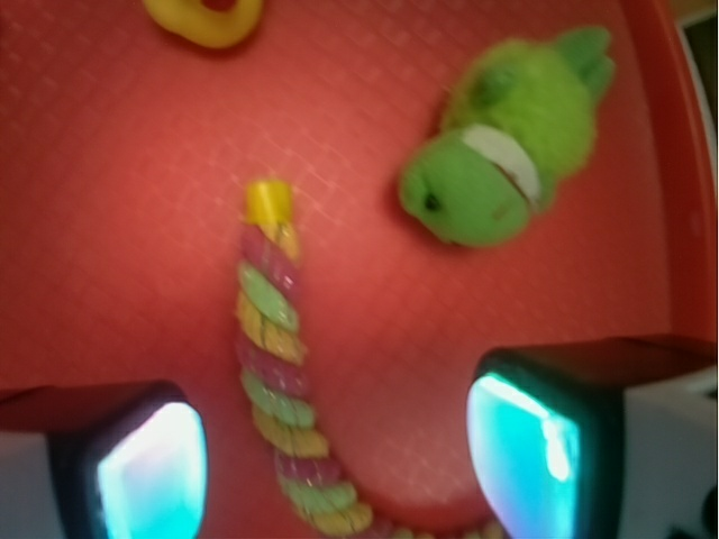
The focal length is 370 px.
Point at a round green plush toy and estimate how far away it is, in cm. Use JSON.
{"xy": [506, 158], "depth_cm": 9.2}
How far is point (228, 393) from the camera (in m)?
0.115
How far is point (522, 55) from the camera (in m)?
0.095
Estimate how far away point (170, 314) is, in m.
0.110
